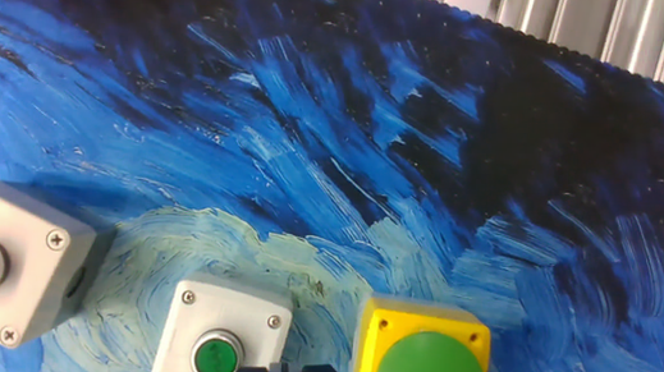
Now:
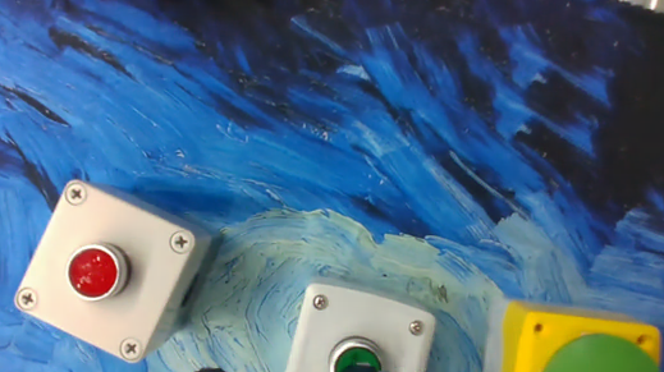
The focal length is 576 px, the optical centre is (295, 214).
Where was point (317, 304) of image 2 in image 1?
[186, 299]
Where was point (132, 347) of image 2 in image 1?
[10, 334]
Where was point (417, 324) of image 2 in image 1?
[275, 318]
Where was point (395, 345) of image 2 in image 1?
[254, 337]
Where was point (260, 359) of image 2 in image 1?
[149, 345]
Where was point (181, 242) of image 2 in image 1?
[56, 239]
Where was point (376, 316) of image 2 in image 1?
[238, 311]
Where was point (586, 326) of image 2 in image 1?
[424, 324]
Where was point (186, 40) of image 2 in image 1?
[86, 42]
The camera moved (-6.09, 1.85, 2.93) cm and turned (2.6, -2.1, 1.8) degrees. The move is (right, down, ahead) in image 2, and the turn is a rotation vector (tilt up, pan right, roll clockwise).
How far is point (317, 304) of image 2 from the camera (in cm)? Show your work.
Match in image 1: (186, 299)
Lens distortion: small
Corrected for the turn = (186, 299) rotated by (-2.6, 2.1, -1.8) degrees = (210, 328)
Disparity in x = 210 - 317 = -107 px
Pixels from centre = 210 - 295 = -85 px
Depth = (focal length * move right - pixels from centre * move ahead) / disparity = (576 * (-6.09) - (-85) * 2.93) / (-107) = (-3507.84 - (-249.05)) / (-107) = -3258.79 / (-107) = 30.5 cm
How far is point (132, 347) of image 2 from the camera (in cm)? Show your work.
Match in image 1: (10, 334)
Lens distortion: small
Corrected for the turn = (10, 334) rotated by (-2.6, 2.1, -1.8) degrees = (37, 368)
Disparity in x = 37 - 132 = -95 px
Pixels from centre = 37 - 295 = -258 px
Depth = (focal length * move right - pixels from centre * move ahead) / disparity = (576 * (-6.09) - (-258) * 2.93) / (-95) = (-3507.84 - (-755.94)) / (-95) = -2751.9 / (-95) = 29.0 cm
